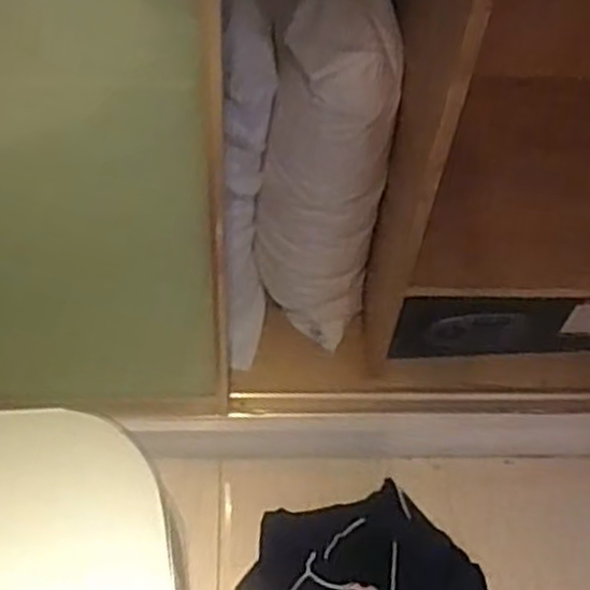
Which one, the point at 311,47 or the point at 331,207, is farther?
the point at 331,207

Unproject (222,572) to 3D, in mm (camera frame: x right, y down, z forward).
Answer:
(-127, 490, 1437)

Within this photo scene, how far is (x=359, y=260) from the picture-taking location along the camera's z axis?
1.460m

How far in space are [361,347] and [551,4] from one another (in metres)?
0.734

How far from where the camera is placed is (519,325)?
149.0 centimetres

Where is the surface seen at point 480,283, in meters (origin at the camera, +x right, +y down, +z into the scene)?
(0.338, -0.022, 1.473)

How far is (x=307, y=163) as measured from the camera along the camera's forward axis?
1.223 meters

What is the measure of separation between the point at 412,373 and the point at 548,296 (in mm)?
286

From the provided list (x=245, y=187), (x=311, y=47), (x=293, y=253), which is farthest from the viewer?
(x=293, y=253)

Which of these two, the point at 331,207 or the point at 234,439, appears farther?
the point at 234,439

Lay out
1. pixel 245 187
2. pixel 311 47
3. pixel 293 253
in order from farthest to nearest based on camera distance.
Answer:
pixel 293 253 > pixel 245 187 > pixel 311 47

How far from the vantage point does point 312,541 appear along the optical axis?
1.459 metres

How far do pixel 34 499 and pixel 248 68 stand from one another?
1.908 ft

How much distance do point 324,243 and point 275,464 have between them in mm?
438

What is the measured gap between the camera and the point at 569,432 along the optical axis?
1.524 meters

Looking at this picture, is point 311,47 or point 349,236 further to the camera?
point 349,236

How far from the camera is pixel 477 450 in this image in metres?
1.535

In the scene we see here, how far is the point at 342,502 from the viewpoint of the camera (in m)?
1.519

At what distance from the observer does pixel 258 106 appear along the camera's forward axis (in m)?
1.060

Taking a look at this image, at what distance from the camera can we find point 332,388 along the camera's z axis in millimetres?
1580

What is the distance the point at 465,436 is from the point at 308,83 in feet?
2.553

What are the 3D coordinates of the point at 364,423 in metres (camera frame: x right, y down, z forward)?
(0.132, 0.243, 1.531)

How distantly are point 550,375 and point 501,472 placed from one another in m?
0.203
